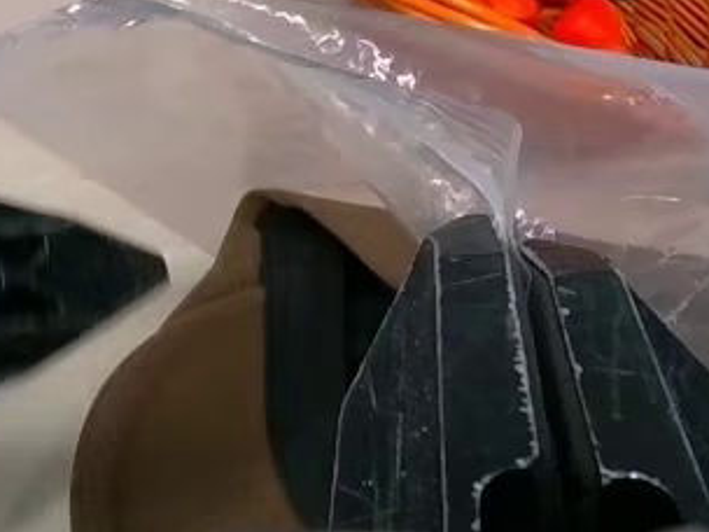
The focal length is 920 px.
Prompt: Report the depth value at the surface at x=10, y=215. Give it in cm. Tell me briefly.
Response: The surface at x=10, y=215 appears at a camera distance of 14.5 centimeters.

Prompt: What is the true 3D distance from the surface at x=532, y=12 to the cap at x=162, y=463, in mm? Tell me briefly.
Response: The 3D distance between the surface at x=532, y=12 and the cap at x=162, y=463 comes to 333 millimeters.

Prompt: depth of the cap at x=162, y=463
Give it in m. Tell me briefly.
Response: Measured from the camera, the cap at x=162, y=463 is 0.193 meters away.

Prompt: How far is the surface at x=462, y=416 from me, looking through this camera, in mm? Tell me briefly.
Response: Looking through the camera, the surface at x=462, y=416 is about 68 millimeters away.

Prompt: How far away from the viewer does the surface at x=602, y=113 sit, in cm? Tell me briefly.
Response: The distance from the camera to the surface at x=602, y=113 is 17.0 centimeters.

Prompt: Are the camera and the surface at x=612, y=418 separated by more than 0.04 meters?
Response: Yes.

